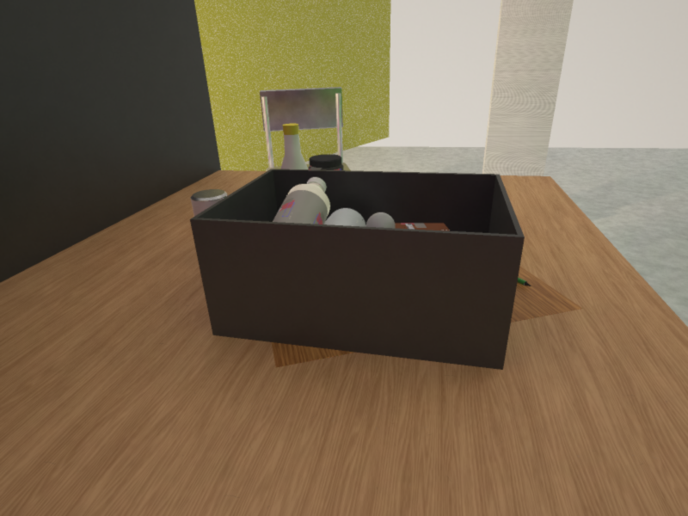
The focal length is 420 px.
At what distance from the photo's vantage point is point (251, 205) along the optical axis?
0.66 meters

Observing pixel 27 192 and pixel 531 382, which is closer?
pixel 531 382

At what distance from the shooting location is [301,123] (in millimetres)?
2220

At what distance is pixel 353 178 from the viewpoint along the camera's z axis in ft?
2.31

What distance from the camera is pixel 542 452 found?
0.39 m

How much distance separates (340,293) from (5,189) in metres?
0.67

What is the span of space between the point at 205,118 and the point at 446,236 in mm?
1173

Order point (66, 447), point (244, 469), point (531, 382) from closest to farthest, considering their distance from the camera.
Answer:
point (244, 469)
point (66, 447)
point (531, 382)

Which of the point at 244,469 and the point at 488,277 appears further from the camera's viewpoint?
the point at 488,277

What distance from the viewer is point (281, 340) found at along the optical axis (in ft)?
1.83

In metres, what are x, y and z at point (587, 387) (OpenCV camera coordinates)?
(0.272, 0.144, 0.469)

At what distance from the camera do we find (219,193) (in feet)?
2.56

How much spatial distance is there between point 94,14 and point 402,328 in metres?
0.96

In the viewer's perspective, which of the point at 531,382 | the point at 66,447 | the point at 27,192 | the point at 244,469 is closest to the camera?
the point at 244,469

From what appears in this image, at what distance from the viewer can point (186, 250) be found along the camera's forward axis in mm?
852

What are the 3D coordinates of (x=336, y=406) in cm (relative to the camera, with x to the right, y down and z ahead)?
(-0.8, 16.1, 45.6)

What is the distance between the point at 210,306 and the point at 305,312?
13.4 cm

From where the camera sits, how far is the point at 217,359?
534 mm

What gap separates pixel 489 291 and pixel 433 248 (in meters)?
0.08

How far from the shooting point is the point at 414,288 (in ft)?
1.57

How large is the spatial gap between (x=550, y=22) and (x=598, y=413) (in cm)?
227.4

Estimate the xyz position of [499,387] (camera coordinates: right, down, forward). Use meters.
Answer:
(0.175, 0.146, 0.474)

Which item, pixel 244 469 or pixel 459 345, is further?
pixel 459 345
